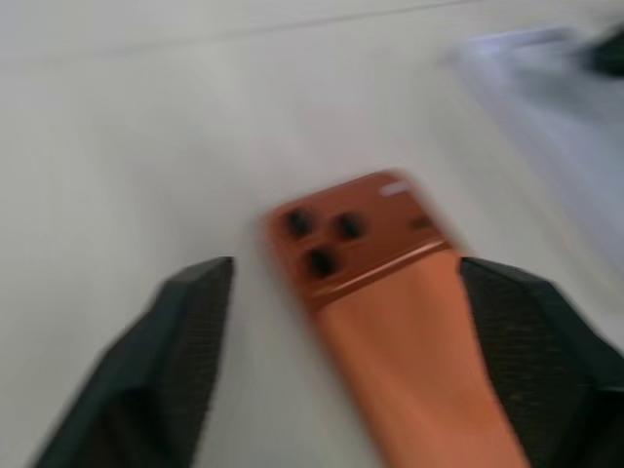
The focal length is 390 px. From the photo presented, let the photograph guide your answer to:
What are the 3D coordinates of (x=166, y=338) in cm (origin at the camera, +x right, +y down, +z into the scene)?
(-2.4, 1.7, 6.3)

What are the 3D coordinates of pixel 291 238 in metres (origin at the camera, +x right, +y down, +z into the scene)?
(-0.009, 0.001, 0.155)

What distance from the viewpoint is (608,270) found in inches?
7.59

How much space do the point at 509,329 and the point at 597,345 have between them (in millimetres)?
17

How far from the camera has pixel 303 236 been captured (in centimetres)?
15.6

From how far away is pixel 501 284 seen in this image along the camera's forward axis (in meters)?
0.08

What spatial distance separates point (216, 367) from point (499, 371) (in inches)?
2.36

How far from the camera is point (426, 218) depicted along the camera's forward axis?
0.17m

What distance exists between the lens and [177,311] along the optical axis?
0.223 feet

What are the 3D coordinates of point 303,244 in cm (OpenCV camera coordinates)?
(-0.3, 0.3, 15.4)

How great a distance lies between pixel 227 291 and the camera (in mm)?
98

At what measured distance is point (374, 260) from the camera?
0.15 meters

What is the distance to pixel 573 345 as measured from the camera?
0.06 metres

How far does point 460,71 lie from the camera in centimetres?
26.1
